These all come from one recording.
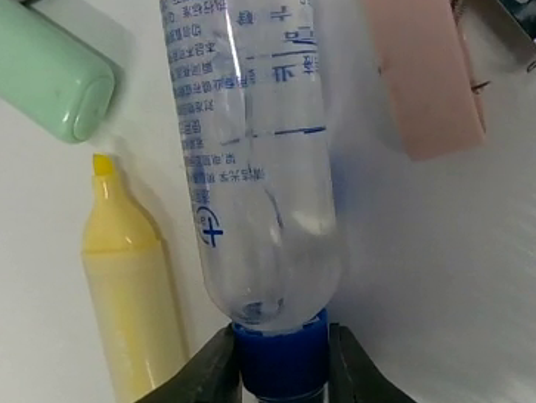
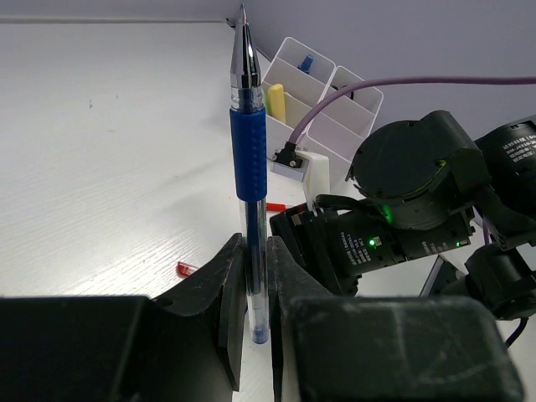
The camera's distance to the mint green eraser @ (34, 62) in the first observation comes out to 151 millimetres.
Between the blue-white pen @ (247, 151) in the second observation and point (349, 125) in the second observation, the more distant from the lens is point (349, 125) in the second observation.
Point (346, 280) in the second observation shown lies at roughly 272 millimetres from the camera.
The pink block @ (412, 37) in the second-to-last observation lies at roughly 109 millimetres from the camera.
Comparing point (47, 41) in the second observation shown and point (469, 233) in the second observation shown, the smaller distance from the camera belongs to point (469, 233) in the second observation shown.
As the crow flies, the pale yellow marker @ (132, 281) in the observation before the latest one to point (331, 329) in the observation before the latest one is 56 millimetres.
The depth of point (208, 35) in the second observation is 717 millimetres.
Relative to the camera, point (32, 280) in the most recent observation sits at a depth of 286 millimetres.
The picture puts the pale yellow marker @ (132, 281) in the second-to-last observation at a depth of 157 millimetres.
